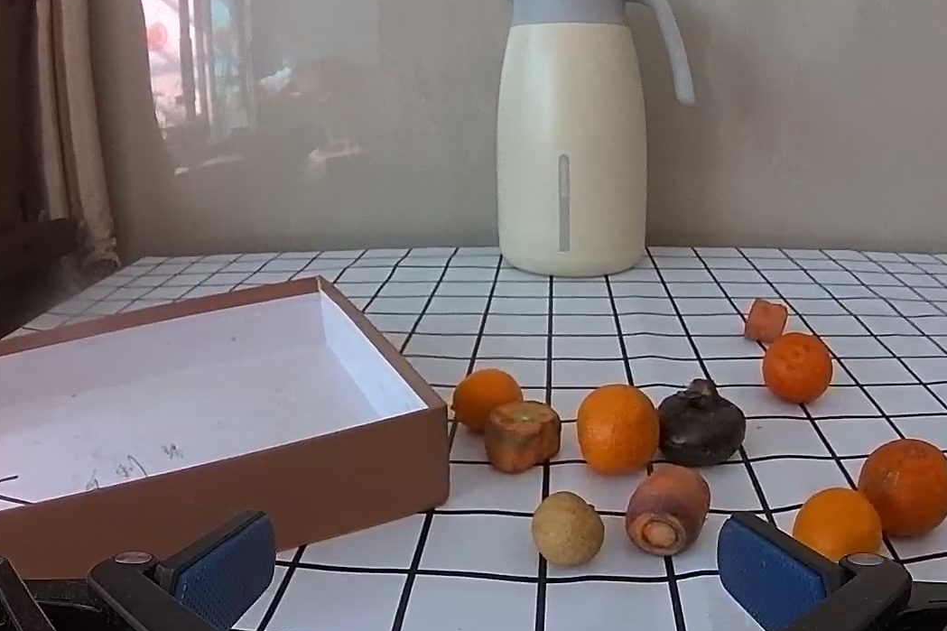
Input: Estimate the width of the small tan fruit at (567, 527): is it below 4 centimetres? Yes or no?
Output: Yes.
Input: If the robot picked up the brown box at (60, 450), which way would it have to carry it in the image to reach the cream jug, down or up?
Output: up
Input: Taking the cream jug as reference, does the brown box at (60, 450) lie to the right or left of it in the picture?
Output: left
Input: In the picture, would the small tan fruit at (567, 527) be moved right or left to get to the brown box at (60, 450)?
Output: left
